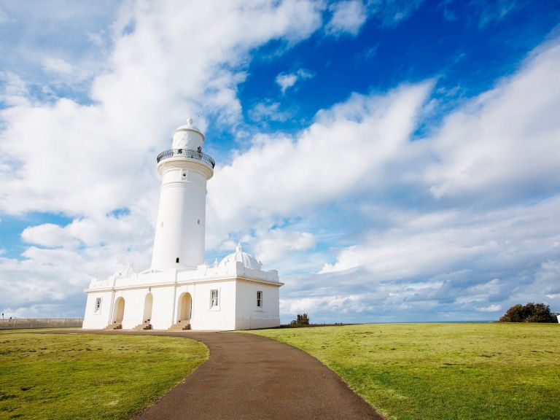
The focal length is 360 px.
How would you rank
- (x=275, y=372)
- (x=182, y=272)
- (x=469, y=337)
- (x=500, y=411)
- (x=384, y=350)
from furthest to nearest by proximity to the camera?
(x=182, y=272) > (x=469, y=337) > (x=384, y=350) > (x=275, y=372) > (x=500, y=411)

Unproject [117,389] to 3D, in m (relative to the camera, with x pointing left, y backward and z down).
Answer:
(3.52, -7.77, 3.88)

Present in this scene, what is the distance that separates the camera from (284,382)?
8.35 meters

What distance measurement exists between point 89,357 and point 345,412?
1014cm

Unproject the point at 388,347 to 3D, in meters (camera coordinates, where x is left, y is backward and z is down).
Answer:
(-3.99, -13.26, 5.07)

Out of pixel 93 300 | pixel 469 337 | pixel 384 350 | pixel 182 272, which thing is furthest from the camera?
pixel 93 300

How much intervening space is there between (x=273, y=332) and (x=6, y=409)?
15.9m

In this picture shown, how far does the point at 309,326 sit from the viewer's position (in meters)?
26.8

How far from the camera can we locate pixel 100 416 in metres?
6.00

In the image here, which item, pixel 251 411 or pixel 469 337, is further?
pixel 469 337

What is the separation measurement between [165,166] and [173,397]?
29.8 metres

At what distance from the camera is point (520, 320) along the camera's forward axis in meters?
26.3

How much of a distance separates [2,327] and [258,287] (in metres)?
26.3

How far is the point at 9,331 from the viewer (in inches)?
1198

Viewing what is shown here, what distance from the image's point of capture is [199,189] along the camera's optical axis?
3431cm

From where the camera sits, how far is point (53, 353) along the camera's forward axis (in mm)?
13852

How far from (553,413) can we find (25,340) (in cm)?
2276

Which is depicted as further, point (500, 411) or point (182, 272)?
point (182, 272)

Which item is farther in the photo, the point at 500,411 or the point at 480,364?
the point at 480,364

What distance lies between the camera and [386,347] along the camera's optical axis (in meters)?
13.3

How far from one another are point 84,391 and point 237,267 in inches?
747

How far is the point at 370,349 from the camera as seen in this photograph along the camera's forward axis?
42.3 ft

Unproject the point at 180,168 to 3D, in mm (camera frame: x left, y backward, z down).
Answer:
(9372, -33844, -3879)
